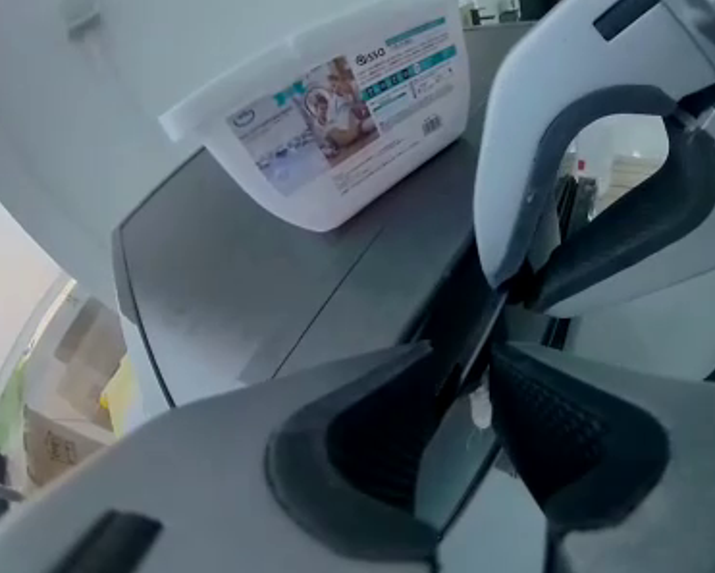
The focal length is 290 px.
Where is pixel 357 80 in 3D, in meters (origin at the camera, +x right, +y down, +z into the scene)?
(-0.005, -0.092, 0.113)

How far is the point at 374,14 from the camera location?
9.1 cm

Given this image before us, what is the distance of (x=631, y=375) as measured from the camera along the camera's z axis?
0.176 ft

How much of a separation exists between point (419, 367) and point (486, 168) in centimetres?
6.8

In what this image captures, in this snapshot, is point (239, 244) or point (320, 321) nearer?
point (320, 321)

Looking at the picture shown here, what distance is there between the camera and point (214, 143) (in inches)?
4.41

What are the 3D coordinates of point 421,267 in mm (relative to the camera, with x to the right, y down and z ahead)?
(28, -8, 132)

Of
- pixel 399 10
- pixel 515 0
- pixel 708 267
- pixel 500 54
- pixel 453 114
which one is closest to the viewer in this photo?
pixel 708 267

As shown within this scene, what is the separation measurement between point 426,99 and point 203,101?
0.355 ft

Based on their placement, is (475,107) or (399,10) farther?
(475,107)

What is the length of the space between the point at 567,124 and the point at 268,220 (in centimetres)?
19.8

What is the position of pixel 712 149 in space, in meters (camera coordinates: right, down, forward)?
(0.082, -0.027, 0.030)

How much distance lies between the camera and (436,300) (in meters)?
0.122

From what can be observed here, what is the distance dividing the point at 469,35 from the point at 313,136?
382mm

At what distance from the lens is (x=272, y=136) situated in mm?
117

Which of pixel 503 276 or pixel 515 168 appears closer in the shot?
pixel 515 168

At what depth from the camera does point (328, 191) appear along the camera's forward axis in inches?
5.72

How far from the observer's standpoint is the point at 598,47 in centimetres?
3.4

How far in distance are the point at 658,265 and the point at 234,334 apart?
0.191 meters

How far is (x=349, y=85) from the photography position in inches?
4.46

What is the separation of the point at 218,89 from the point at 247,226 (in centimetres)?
13.4

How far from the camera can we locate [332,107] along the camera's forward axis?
117 millimetres

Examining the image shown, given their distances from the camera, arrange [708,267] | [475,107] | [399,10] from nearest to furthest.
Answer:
[708,267], [399,10], [475,107]
